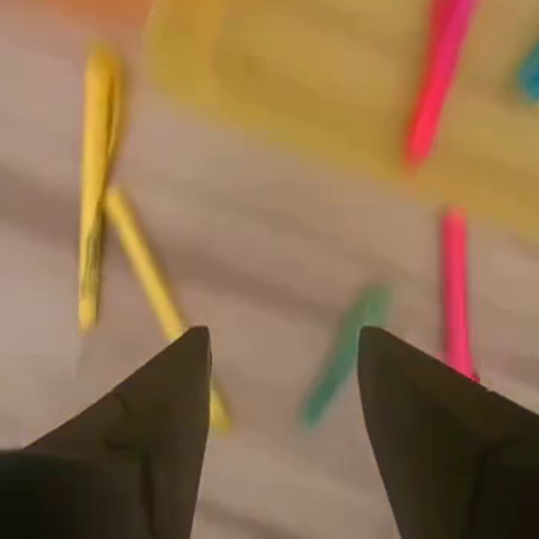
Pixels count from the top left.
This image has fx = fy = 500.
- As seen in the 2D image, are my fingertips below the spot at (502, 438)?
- No
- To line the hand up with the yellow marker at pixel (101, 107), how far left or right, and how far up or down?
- Left 75 millimeters; up 42 millimeters
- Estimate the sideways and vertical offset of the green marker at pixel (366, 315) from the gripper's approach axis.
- Right 52 millimeters; down 56 millimeters
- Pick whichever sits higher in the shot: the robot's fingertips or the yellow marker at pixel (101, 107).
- The yellow marker at pixel (101, 107)
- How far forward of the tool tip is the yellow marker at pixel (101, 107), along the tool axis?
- 148 millimeters
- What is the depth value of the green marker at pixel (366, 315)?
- 248 millimeters
